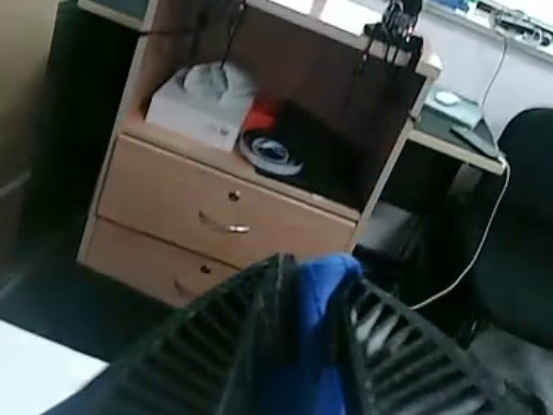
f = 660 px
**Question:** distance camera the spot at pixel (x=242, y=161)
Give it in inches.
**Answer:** 69.4in

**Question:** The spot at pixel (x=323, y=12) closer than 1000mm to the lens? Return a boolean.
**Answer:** false

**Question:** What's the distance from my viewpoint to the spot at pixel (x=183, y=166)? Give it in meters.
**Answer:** 1.706m

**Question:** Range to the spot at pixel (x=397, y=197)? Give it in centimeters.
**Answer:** 211.7cm

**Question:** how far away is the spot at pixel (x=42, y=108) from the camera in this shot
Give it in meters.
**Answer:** 1.940m

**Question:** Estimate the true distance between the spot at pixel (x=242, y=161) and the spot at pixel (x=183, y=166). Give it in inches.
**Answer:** 6.1in

